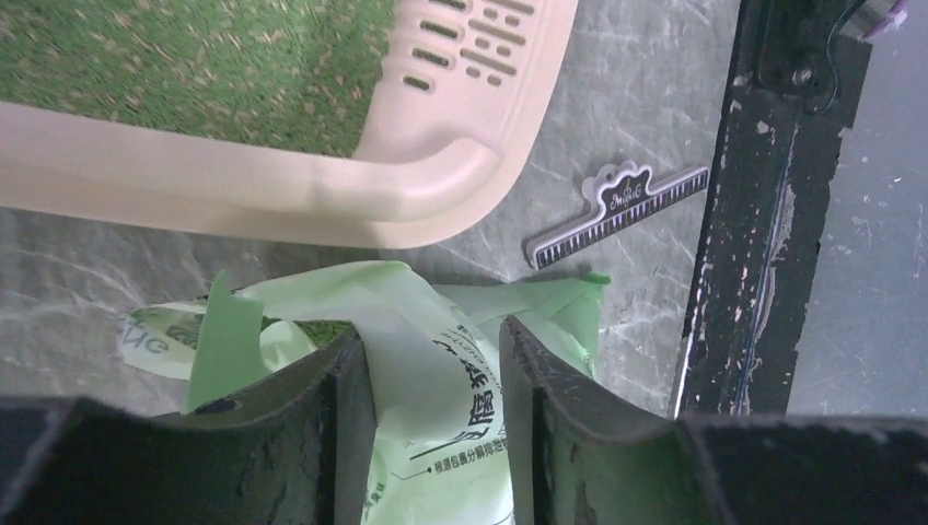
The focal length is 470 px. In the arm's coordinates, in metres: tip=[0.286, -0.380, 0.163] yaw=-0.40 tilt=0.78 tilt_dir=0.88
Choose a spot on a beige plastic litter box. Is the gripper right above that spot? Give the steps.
Beige plastic litter box: pixel (472, 62)
Spot straight below the gripper: (443, 320)
Offset right in the image ≈ 0.026 m
Offset up in the image ≈ 0.095 m
Image right, in the arm's axes = (cos(yaw), sin(yaw)) = (cos(-0.40), sin(-0.40)) = (0.921, -0.389)
Image up, in the arm's axes = (-sin(yaw), cos(yaw)) = (0.389, 0.921)
Move = offset right × image right + offset up × image up = 0.026 × (0.921, -0.389) + 0.095 × (0.389, 0.921) = (0.061, 0.077) m
Target = tip + move = (0.286, -0.380) + (0.061, 0.077) = (0.347, -0.303) m
Length of the move = √(0.061² + 0.077²) = 0.098 m
Lined up (within 0.02 m)? 0.098 ≥ 0.02, so no
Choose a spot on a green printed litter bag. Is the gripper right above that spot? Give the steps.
Green printed litter bag: pixel (439, 481)
Spot straight below the gripper: (443, 320)
Offset right in the image ≈ 0.005 m
Offset up in the image ≈ -0.073 m
Image right, in the arm's axes = (cos(yaw), sin(yaw)) = (cos(-0.40), sin(-0.40)) = (0.921, -0.389)
Image up, in the arm's axes = (-sin(yaw), cos(yaw)) = (0.389, 0.921)
Move = offset right × image right + offset up × image up = 0.005 × (0.921, -0.389) + (-0.073) × (0.389, 0.921) = (-0.024, -0.069) m
Target = tip + move = (0.286, -0.380) + (-0.024, -0.069) = (0.262, -0.449) m
Length of the move = √((-0.024)² + (-0.069)²) = 0.073 m
Lined up (within 0.02 m)? 0.073 ≥ 0.02, so no
